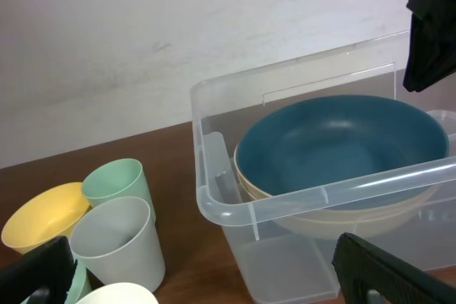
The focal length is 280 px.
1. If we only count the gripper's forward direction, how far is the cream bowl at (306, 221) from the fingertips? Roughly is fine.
7 centimeters in the pointing direction.
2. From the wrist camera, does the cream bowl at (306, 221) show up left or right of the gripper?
Going by the photo, right.
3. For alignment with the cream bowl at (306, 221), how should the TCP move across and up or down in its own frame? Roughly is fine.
Go 7 centimeters to the right and 5 centimeters down.
